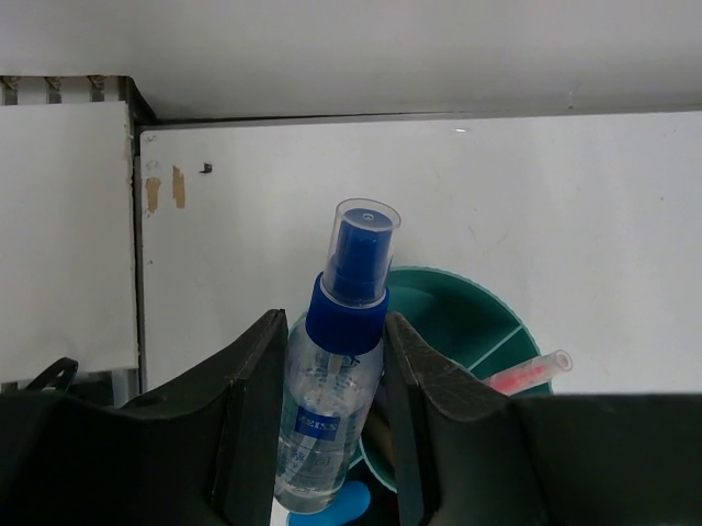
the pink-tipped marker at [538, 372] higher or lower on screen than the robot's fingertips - lower
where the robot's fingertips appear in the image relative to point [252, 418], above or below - above
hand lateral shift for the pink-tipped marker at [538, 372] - right: 7.4 cm
